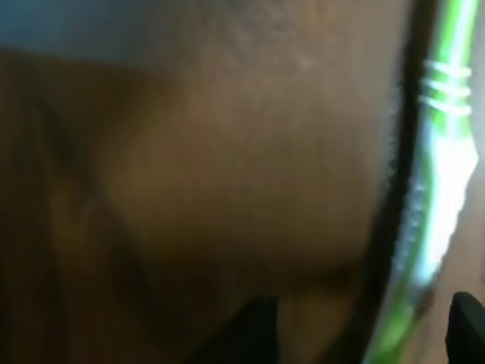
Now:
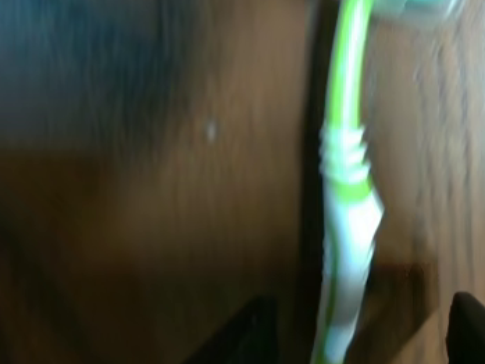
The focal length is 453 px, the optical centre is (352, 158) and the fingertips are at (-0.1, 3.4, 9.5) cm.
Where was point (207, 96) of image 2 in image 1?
[307, 22]
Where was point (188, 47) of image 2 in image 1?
out of view
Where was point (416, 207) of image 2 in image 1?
out of view
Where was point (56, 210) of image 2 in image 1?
[132, 132]
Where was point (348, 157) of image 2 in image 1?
[455, 90]
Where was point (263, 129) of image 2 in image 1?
[359, 63]
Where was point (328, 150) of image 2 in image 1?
[435, 79]
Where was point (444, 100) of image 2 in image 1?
out of view
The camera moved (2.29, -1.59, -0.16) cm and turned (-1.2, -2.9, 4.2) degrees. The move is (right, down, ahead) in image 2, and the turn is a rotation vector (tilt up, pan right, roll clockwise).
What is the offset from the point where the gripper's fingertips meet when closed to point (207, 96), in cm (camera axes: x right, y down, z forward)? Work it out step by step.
Same point in image 1: (307, 22)
Lens distortion: small
With the camera's turn undone = (307, 22) rotated by (1.2, 2.9, -4.2) degrees = (320, 15)
Shift in x = 320 - 207 = 113 px
Pixels from centre = 320 - 352 = -32 px
Depth = (focal length * move right - pixels from centre * move ahead) / shift = (453 * 2.29 - (-32) * (-0.16)) / 113 = (1037.37 - 5.12) / 113 = 1032.25 / 113 = 9.1 cm
Right of the camera = (x - centre x) * depth / focal length = (207 - 352) * 9.1 / 453 = -2.9 cm
Down from the camera = (y - centre y) * depth / focal length = (96 - 158) * 9.1 / 453 = -1.2 cm
Offset = (right, down, depth) - fingertips = (-2.9, -1.2, 9.1) - (-0.1, 3.4, 9.5) = (-2.8, -4.6, -0.4) cm
If I closed now, would that point be between the fingertips? no
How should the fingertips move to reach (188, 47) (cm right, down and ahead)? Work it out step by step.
Same point in image 1: out of view, so can't triangulate
Estimated depth: about 8.9 cm
Right of the camera = (x - centre x) * depth / focal length = (188 - 352) * 8.9 / 453 = -3.2 cm
Down from the camera = (y - centre y) * depth / focal length = (47 - 158) * 8.9 / 453 = -2.2 cm
Offset = (right, down, depth) - fingertips = (-3.2, -2.2, 8.9) - (-0.1, 3.4, 9.5) = (-3.1, -5.6, -0.6) cm
If I closed now, would that point be between the fingertips? no
